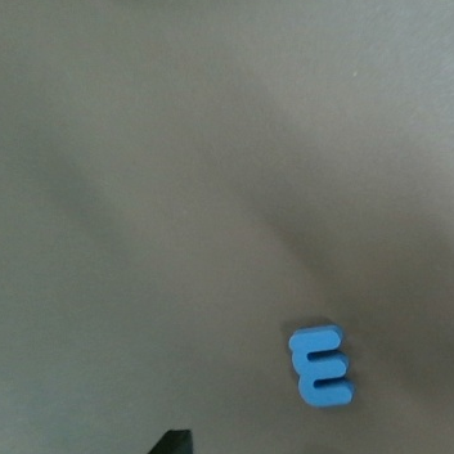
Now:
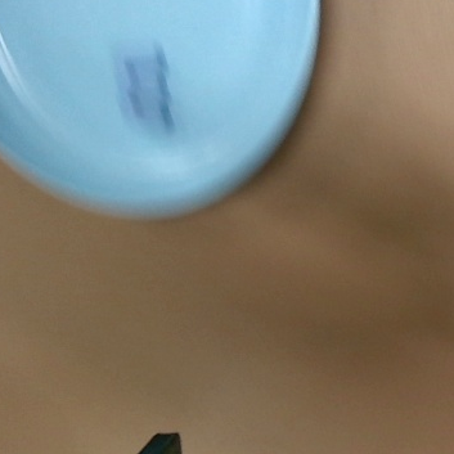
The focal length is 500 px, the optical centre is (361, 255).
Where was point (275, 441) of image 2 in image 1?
[128, 301]
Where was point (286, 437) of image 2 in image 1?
[143, 299]
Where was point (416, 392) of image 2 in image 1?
[325, 279]
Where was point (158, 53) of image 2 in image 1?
out of view
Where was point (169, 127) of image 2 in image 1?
out of view
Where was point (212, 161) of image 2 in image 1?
out of view
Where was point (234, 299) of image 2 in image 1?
[133, 85]
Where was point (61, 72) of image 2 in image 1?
out of view
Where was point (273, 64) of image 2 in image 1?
out of view
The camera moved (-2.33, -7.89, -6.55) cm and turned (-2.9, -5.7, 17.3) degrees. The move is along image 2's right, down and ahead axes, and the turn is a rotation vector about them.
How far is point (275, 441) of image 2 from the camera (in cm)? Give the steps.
In image 1: (128, 301)
Lens distortion: small
With the camera's turn undone = (128, 301) rotated by (2.9, 5.7, -17.3) degrees = (206, 332)
Parallax in y = 332 − 441 = -109 px
Pixels from centre = 332 − 255 = 77 px
Depth = (focal length × move down − pixels from centre × move ahead) / parallax = (500 × (-7.89) − 77 × (-6.55)) / (-109) = (-3945 − (-504.35)) / (-109) = -3440.65 / (-109) = 31.6 cm
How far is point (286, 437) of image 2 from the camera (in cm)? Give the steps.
In image 1: (143, 299)
Lens distortion: small
With the camera's turn undone = (143, 299) rotated by (2.9, 5.7, -17.3) degrees = (218, 326)
Parallax in y = 326 − 437 = -111 px
Pixels from centre = 326 − 255 = 71 px
Depth = (focal length × move down − pixels from centre × move ahead) / parallax = (500 × (-7.89) − 71 × (-6.55)) / (-111) = (-3945 − (-465.05)) / (-111) = -3479.95 / (-111) = 31.4 cm
